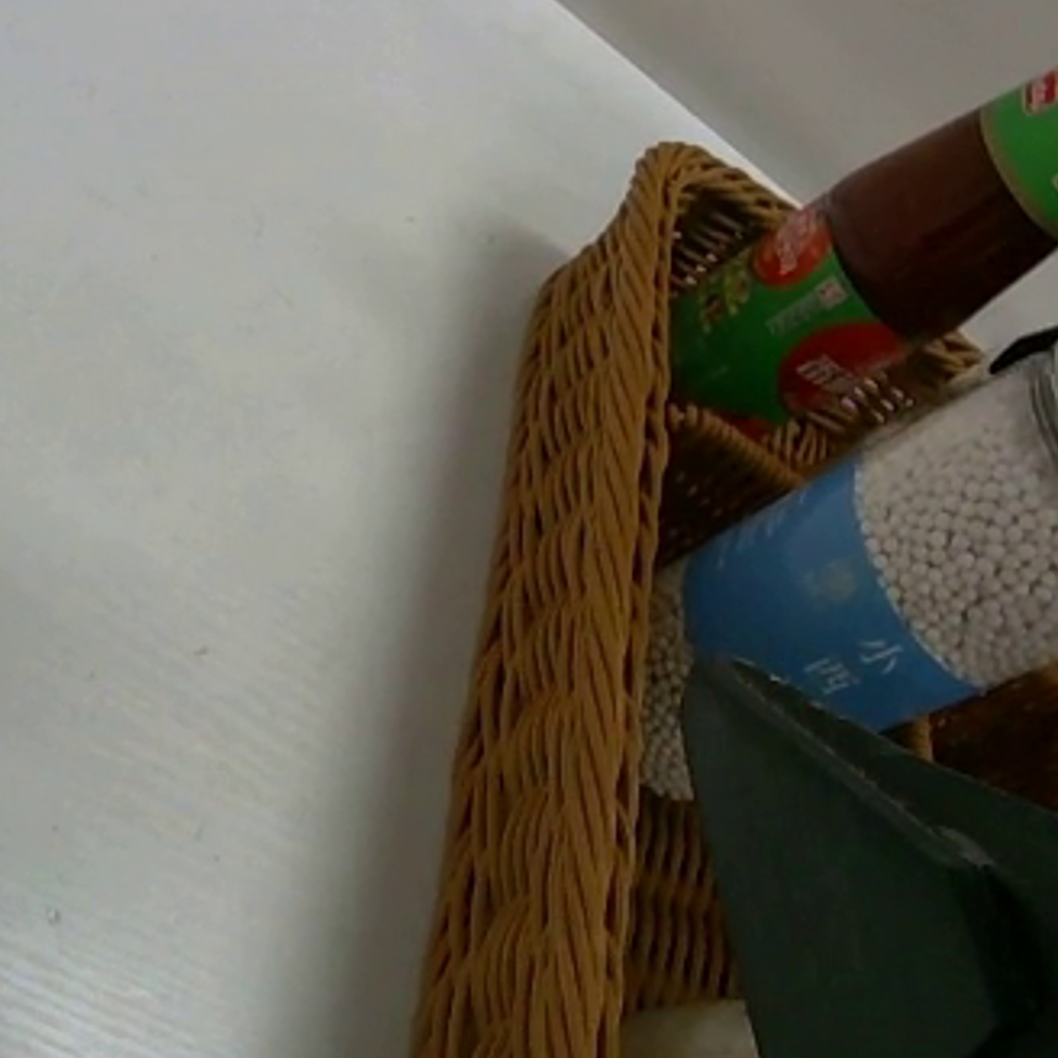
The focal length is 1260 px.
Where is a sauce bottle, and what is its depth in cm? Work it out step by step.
Position in the image: (956, 208)
Endpoints: (945, 125), (1034, 267)
Size in pixels = √((1034 - 945)² + (267 - 125)²) = 168 px
Actual size ≈ 4.3 cm
Depth = focal length × actual size / size in pixels = 1260 × 4.3 / 168 = 32.2 cm
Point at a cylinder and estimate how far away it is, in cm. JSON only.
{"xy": [956, 562], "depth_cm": 25.1}
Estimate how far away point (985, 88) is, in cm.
54.3
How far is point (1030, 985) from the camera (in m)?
0.074
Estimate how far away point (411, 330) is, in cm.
37.3
